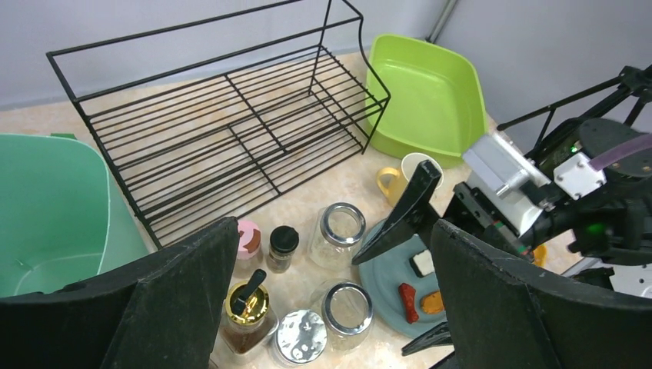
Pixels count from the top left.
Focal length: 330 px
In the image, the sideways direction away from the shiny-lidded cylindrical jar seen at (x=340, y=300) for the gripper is left.
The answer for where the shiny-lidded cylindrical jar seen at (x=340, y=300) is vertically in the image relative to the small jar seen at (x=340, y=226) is down.
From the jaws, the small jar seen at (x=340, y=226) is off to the right as seen in the photo.
